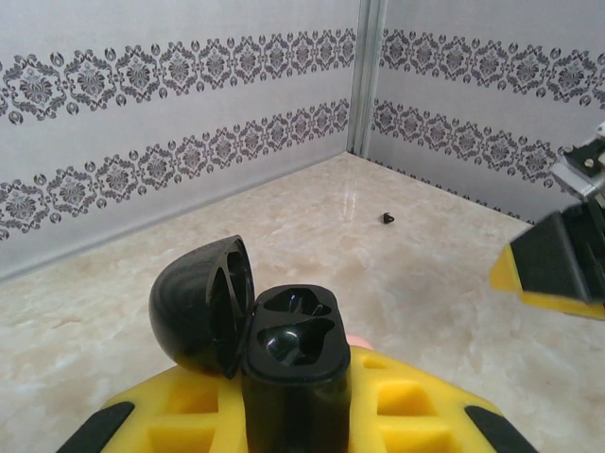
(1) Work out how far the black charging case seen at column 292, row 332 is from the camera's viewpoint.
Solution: roughly 7.7 cm
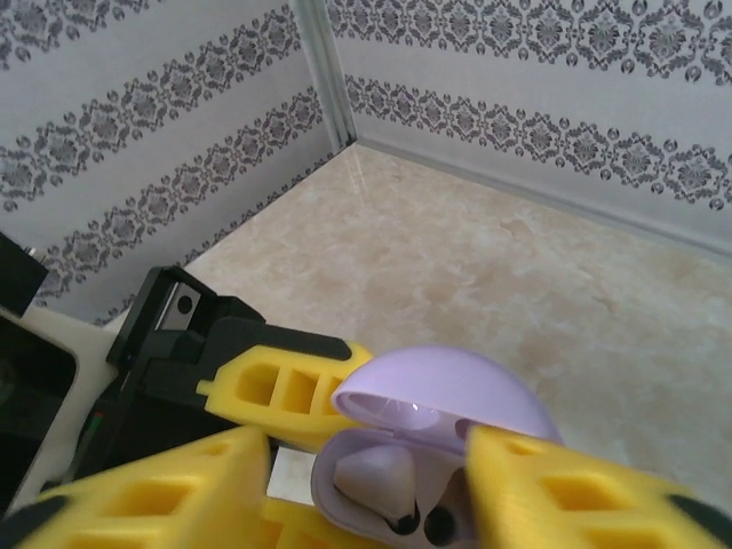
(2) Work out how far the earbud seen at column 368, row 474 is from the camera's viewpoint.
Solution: roughly 9.0 cm
